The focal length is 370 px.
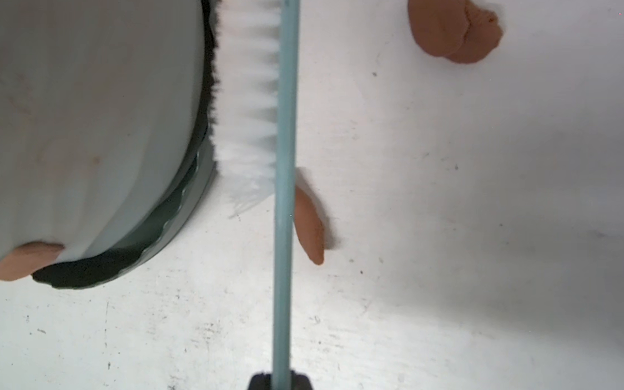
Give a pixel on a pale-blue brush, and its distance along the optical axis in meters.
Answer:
[282,138], 0.084 meters

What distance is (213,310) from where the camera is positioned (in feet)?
0.65

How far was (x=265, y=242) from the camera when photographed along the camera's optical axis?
0.19m

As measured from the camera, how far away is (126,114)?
14.4 centimetres

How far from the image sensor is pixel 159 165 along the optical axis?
6.80 inches

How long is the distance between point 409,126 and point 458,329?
0.08 m

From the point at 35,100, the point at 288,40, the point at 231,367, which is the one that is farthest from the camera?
the point at 231,367

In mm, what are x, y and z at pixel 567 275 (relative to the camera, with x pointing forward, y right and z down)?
(150, 92, 27)

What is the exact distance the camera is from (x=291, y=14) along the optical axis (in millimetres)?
84

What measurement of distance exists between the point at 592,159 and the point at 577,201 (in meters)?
0.01

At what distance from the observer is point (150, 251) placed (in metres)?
0.19

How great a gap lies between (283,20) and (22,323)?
0.29 meters

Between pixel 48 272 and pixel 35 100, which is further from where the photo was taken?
pixel 48 272

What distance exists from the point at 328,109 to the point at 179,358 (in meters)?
0.15

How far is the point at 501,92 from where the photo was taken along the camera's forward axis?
15.7 centimetres

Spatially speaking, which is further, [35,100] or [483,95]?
[483,95]

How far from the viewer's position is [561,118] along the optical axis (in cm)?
15.1

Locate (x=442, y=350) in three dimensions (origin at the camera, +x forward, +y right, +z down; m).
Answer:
(0.163, 0.052, 0.059)
